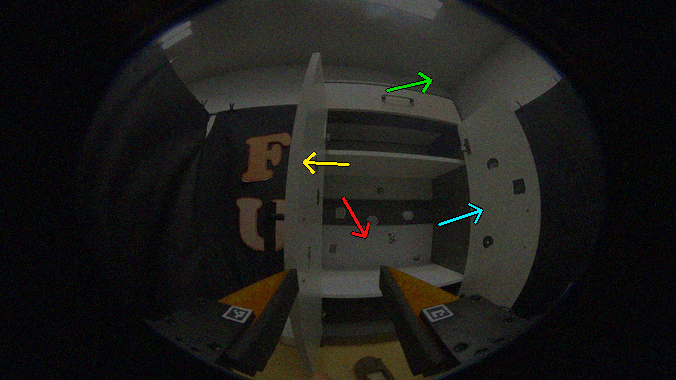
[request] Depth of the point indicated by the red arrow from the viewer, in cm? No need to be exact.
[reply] 72
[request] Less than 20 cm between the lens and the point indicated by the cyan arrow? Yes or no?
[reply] no
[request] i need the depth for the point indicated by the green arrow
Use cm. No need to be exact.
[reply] 189
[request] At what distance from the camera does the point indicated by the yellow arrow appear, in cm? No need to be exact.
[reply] 22
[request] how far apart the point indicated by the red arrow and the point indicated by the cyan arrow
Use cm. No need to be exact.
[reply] 48
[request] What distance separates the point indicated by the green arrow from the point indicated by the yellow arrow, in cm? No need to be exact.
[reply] 288
